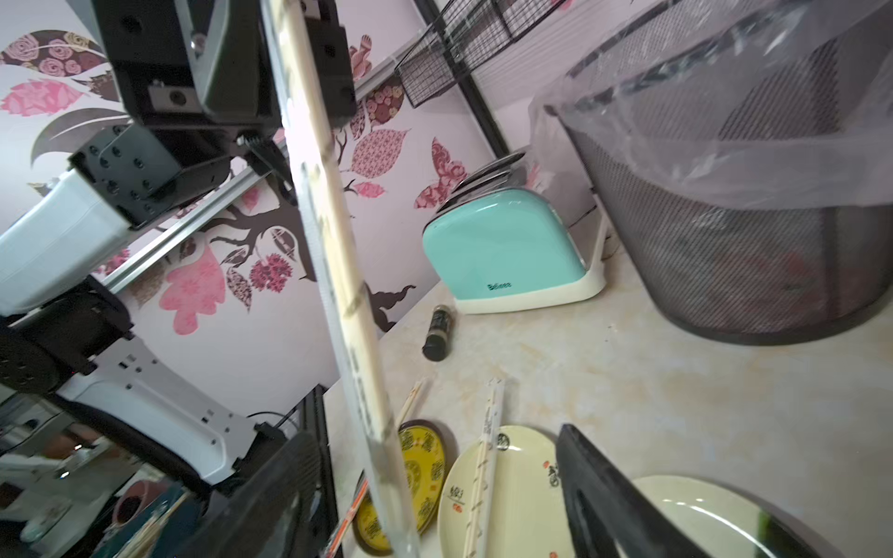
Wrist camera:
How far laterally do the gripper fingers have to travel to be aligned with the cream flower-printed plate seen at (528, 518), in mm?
Right by 89 mm.
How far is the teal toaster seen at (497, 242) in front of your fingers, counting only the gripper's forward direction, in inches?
14.5 in.
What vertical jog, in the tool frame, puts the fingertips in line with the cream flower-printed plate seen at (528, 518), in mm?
Down by 248 mm.
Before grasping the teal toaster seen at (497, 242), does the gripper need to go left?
No.
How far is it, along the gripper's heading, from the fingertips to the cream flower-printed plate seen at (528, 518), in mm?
108 mm.
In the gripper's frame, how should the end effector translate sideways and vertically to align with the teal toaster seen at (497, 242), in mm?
Right by 89 mm, down by 86 mm.
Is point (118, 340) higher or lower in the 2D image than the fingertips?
Higher.
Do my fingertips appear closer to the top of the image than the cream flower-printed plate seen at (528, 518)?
Yes.
